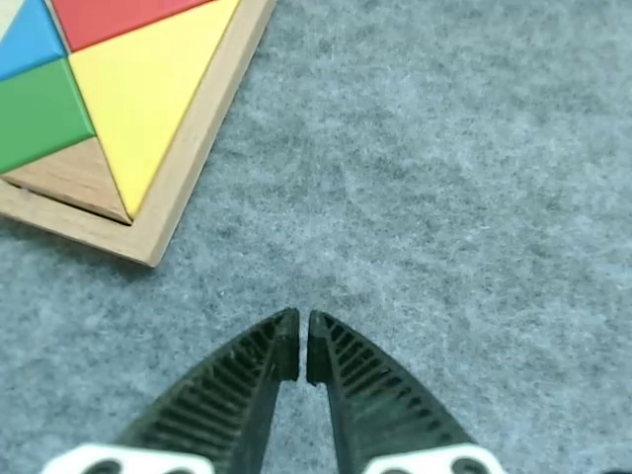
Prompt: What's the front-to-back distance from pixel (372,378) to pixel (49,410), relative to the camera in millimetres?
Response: Something like 41mm.

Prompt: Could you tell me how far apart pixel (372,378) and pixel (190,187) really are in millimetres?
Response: About 91mm apart.

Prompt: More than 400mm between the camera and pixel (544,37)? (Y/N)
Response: N.

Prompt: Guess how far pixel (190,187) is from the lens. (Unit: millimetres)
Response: Around 150mm.

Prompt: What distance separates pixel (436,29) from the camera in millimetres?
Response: 174mm, roughly.

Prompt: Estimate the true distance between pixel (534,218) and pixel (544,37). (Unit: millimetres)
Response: Roughly 75mm in a straight line.

